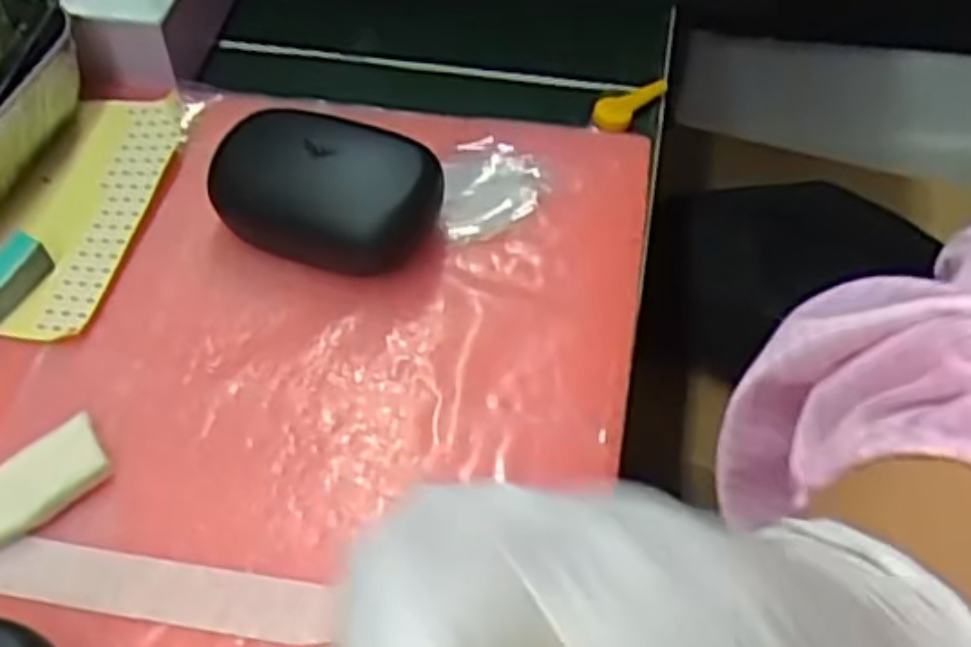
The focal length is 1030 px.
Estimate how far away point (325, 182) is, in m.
0.362
